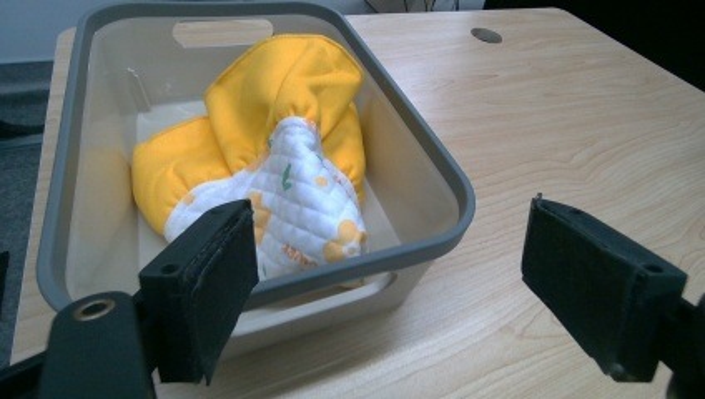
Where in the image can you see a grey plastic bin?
(449,177)

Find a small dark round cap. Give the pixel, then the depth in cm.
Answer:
[486,34], 54.6 cm

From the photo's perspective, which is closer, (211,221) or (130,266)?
(211,221)

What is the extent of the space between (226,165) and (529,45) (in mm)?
508

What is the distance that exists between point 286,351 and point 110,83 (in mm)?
235

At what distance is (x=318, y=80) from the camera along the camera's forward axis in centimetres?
22.3

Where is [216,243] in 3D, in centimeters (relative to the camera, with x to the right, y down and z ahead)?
(-2.9, 0.9, 7.6)

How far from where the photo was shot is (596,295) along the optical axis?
73mm

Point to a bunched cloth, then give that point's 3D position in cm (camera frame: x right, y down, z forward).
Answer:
[285,140], at (-3.8, -3.3, 20.3)

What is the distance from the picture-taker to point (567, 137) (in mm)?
396

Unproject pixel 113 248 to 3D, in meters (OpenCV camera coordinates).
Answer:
(-0.130, 0.027, 0.195)

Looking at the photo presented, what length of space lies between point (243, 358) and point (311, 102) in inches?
5.98

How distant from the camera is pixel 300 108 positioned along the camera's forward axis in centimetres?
20.5

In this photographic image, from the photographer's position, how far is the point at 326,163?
0.233 meters

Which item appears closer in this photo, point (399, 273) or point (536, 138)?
point (399, 273)

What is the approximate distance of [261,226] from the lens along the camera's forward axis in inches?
8.38

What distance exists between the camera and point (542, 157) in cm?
36.5

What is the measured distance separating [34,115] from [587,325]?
1.511 metres

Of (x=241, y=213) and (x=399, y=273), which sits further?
(x=399, y=273)

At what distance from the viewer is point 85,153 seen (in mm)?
188
